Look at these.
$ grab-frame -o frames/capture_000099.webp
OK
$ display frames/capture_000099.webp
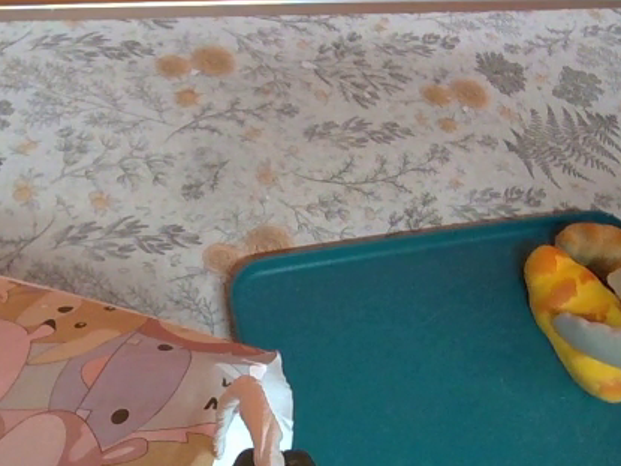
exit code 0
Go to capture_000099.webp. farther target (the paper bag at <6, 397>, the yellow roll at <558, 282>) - the yellow roll
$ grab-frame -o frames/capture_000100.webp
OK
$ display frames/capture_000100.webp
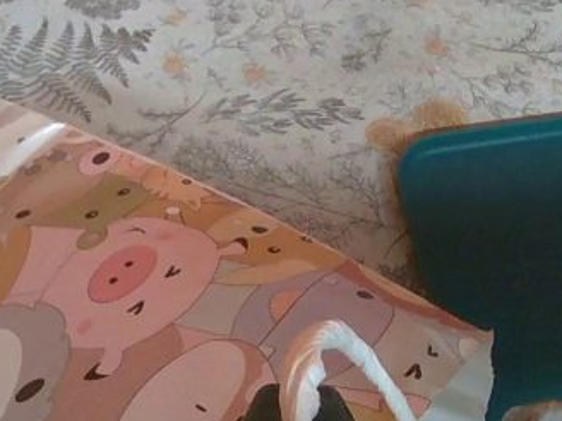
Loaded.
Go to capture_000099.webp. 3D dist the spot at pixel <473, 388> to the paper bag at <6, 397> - 0.324 m
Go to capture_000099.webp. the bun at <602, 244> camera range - 0.503 m
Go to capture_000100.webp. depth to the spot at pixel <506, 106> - 0.471 m
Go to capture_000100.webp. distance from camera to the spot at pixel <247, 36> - 0.490 m
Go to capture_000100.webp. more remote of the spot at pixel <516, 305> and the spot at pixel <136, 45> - the spot at pixel <136, 45>
